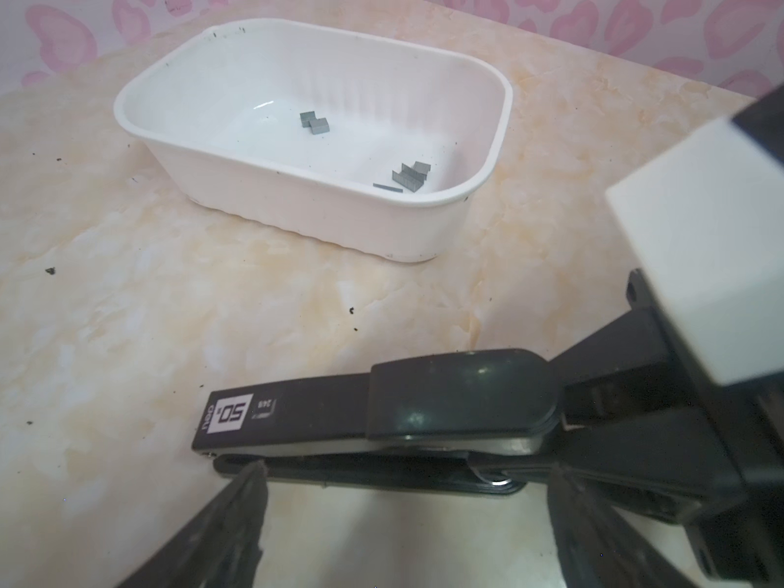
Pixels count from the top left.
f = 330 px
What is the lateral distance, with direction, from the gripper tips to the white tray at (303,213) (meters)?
Left by 0.061 meters.
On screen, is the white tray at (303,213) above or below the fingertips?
Above.
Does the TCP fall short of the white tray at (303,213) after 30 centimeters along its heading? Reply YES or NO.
NO.
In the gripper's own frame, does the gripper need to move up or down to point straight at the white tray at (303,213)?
Up.
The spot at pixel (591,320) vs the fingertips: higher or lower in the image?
Higher.
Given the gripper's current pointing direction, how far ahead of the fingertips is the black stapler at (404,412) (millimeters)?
About 18 millimeters.
